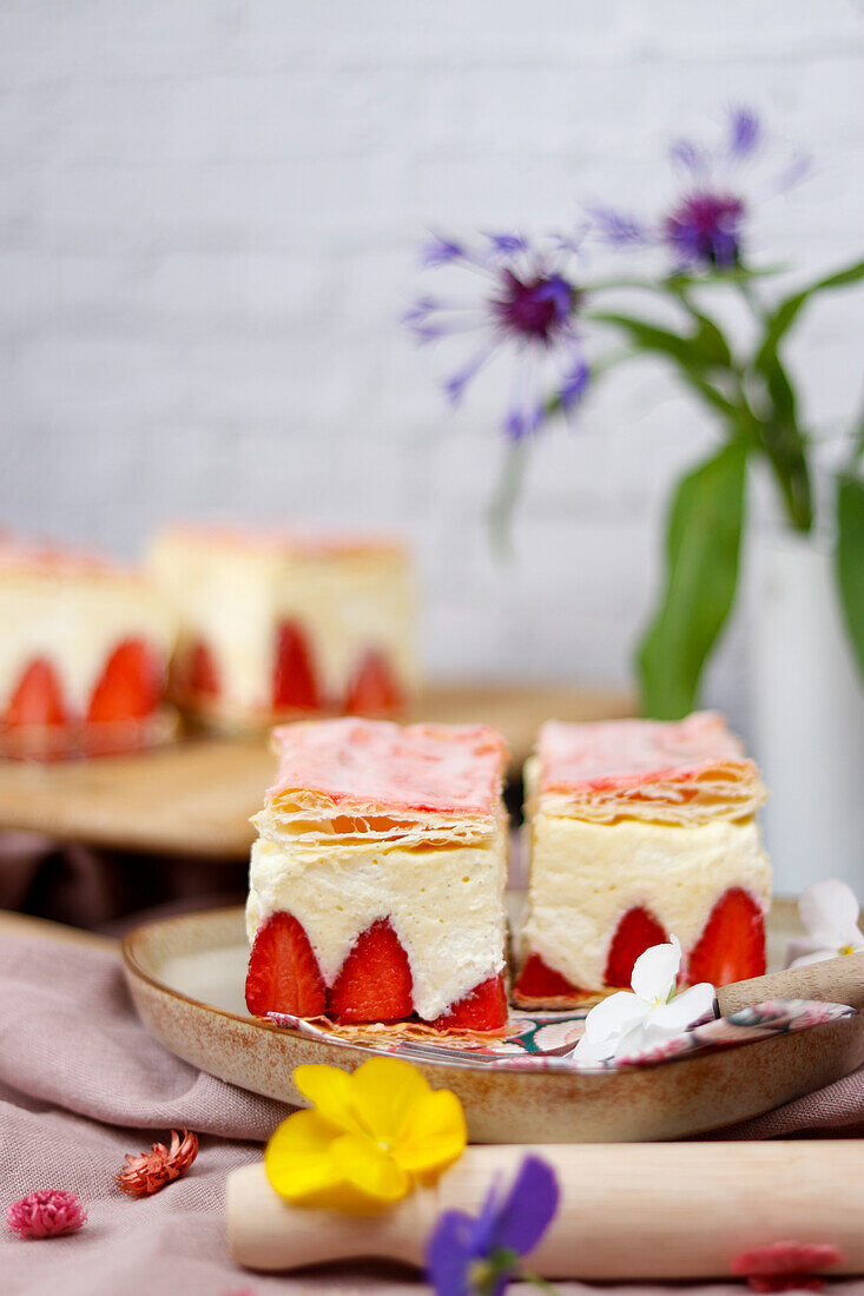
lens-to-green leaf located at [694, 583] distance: 70 cm
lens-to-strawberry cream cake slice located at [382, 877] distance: 49 cm
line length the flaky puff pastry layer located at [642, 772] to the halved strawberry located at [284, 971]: 10 cm
